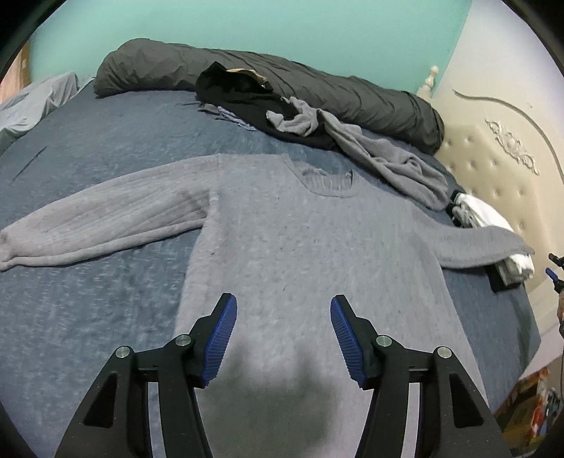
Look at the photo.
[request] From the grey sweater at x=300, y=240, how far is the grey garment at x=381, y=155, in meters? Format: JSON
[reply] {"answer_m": 0.447}
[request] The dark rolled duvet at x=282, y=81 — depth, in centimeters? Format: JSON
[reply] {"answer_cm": 69.7}
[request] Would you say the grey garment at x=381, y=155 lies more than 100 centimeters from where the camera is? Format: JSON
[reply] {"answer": false}
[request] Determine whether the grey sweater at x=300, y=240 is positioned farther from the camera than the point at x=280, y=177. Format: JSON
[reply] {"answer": false}
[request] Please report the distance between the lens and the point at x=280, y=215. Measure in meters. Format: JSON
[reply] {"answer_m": 0.337}
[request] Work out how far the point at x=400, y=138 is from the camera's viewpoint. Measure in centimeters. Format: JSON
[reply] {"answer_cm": 90.1}
